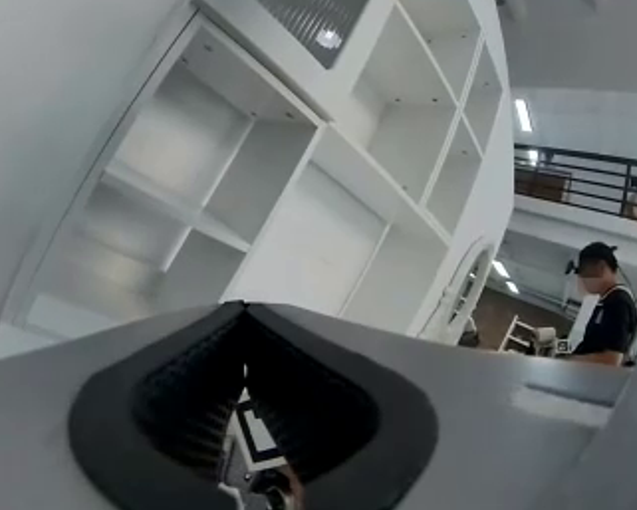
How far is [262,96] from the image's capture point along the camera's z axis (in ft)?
1.43

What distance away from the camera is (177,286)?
22.51 inches

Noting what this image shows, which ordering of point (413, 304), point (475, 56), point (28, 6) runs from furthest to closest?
point (413, 304) → point (475, 56) → point (28, 6)

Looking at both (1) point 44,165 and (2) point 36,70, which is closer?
(2) point 36,70

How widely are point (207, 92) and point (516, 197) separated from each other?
4423mm

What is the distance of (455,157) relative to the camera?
1020 millimetres

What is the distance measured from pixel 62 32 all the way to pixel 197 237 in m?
0.49

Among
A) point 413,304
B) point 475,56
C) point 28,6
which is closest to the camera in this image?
point 28,6

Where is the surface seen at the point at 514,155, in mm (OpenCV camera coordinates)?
(3095, -1309, 4233)

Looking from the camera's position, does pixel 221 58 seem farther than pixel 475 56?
No

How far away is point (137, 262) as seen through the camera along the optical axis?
0.57 meters

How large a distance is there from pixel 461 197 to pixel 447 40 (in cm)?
51.9

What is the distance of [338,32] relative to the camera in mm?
398

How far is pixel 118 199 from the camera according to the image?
1.625ft

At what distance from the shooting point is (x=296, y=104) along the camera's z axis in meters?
0.42

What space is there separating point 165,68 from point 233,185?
309 millimetres

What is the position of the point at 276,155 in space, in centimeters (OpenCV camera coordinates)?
(-7.2, -17.6, 51.2)

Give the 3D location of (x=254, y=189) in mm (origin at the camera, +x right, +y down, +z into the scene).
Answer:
(-112, -115, 521)

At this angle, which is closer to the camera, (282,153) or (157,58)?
(157,58)

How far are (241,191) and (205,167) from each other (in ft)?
0.38

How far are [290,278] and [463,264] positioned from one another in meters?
1.34

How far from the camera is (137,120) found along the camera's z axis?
0.45m

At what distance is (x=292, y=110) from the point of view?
440mm
